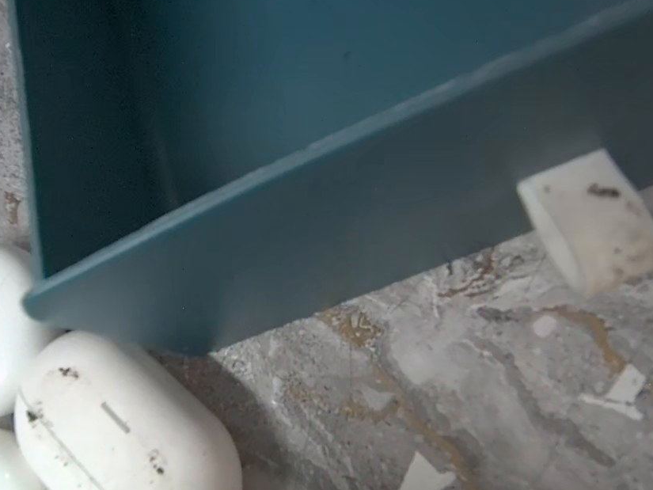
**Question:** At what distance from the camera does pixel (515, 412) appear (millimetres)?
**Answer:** 123 millimetres

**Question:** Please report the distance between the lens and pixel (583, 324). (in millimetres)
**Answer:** 126 millimetres

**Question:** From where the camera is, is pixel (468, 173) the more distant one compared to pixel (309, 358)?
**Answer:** no

